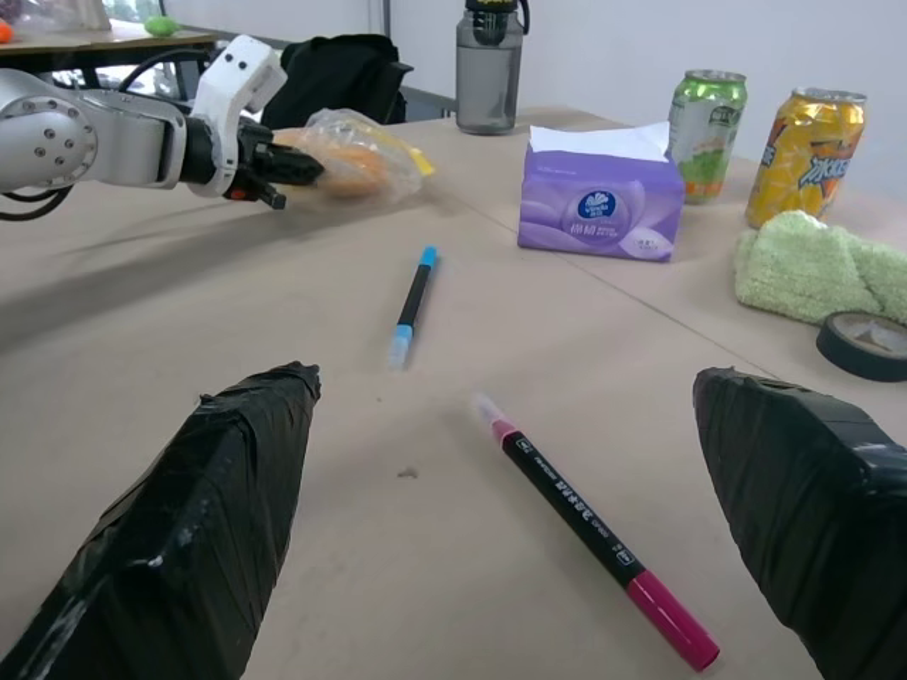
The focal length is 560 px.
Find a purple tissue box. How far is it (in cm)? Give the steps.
Location: (610, 206)
Edges: (523, 196), (680, 213)
Span in the image = √((680 - 523)² + (213 - 196)²) = 158 px
True span ≈ 11.2 cm
Depth = focal length · true span / span in the image = 560 · 11.2 / 158 = 39.7 cm
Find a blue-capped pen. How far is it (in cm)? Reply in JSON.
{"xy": [401, 343], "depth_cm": 31.5}
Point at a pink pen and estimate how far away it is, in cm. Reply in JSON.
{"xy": [646, 591], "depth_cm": 19.4}
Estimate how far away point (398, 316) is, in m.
0.353
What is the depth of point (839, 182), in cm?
42.5
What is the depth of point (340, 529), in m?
0.222
